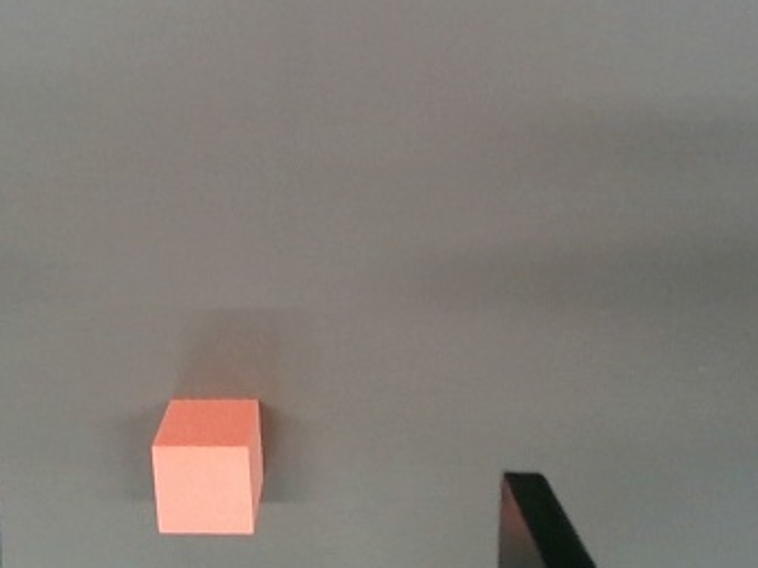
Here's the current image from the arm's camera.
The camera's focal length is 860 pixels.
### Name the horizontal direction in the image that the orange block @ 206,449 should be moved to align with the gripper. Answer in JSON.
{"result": "right"}

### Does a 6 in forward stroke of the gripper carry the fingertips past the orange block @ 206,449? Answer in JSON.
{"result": false}

